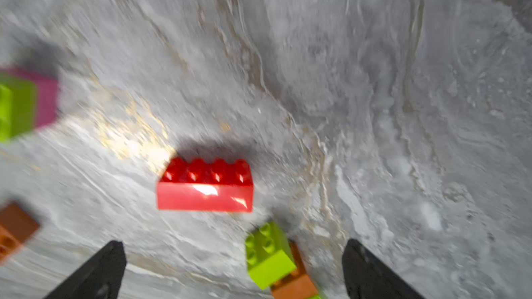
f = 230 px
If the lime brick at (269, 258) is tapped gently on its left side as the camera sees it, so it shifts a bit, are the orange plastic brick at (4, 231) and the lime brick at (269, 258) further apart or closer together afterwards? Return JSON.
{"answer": "further apart"}
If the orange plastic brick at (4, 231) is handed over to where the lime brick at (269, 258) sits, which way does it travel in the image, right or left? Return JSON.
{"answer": "right"}
